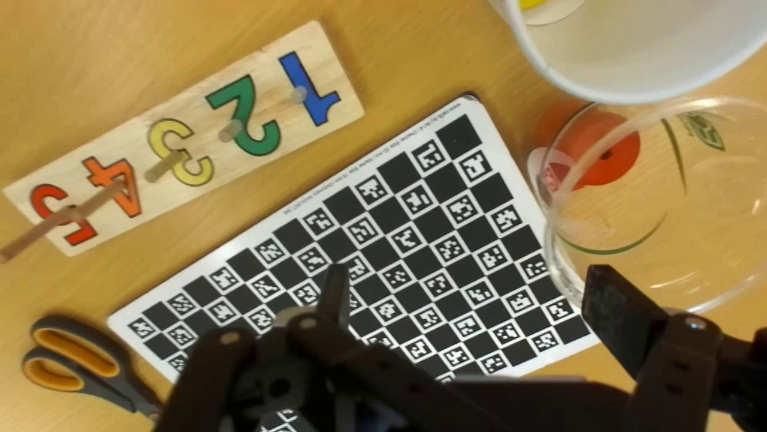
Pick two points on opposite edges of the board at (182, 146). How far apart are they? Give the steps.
Real size ≈ 5.3 cm
Endpoints: (160, 104), (206, 192)
Size in pixels = sqrt((206 - 160)^2 + (192 - 104)^2) = 99 px
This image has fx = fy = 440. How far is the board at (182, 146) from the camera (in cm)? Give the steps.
Distance = focal length * real size / size in pixels = 440 * 5.3 / 99 = 23.6 cm
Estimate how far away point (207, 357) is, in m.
0.100
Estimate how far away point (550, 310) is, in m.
0.298
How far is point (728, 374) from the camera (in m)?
0.112
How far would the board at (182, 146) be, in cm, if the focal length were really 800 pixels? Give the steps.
Distance = focal length * real size / size in pixels = 800 * 5.3 / 99 = 42.8 cm
